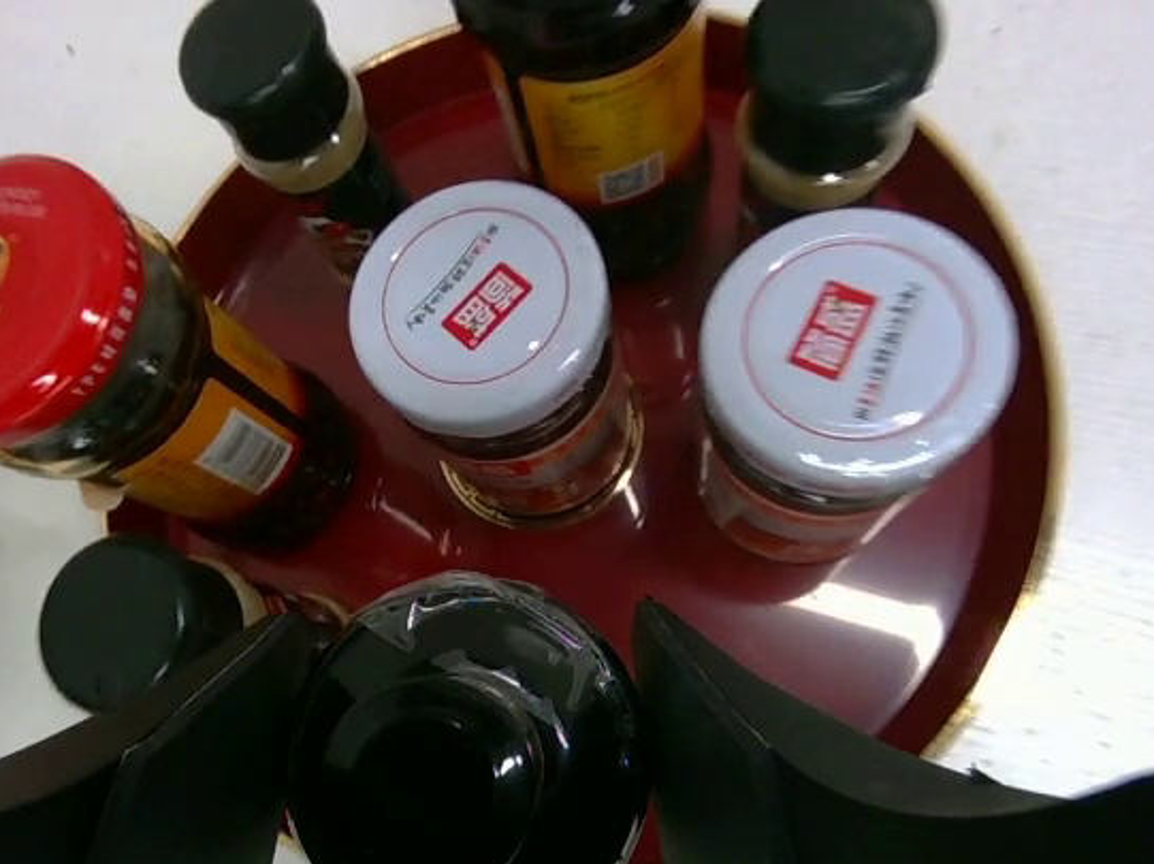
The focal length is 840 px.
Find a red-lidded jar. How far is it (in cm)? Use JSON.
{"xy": [39, 331], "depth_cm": 16.8}
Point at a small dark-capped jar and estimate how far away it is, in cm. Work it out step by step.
Location: (837, 65)
Opposite edges: (736, 122), (914, 122)
Size in the image = 914 − 736 = 178 px
Actual size ≈ 4.0 cm
Depth = focal length × actual size ÷ size in the image = 840 × 4.0 ÷ 178 = 18.9 cm
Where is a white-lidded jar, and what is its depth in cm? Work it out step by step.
Location: (860, 331)
Opposite edges: (702, 386), (1012, 386)
Size in the image = 1012 − 702 = 310 px
Actual size ≈ 6.0 cm
Depth = focal length × actual size ÷ size in the image = 840 × 6.0 ÷ 310 = 16.3 cm
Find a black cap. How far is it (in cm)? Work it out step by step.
Location: (263, 73)
Opposite edges: (182, 81), (348, 81)
Size in the image = 348 − 182 = 166 px
Actual size ≈ 4.4 cm
Depth = focal length × actual size ÷ size in the image = 840 × 4.4 ÷ 166 = 22.3 cm
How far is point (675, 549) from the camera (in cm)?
26.6
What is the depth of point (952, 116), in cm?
28.2
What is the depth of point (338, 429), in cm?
28.1
